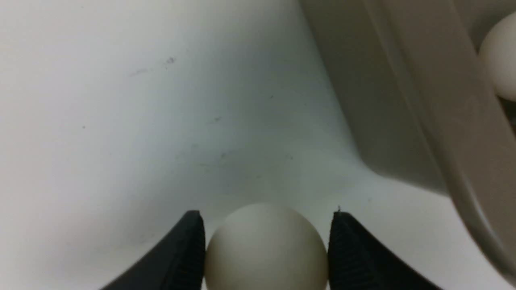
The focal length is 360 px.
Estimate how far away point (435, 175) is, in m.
0.092
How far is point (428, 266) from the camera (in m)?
0.150
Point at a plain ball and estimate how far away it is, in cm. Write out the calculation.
Location: (266, 253)
Edges: (208, 246), (324, 246)
Size in the image = 324 − 208 = 116 px
Physical size ≈ 3.4 cm
Depth = focal length × physical size / size in the image = 360 × 3.4 / 116 = 10.6 cm
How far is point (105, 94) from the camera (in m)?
0.138
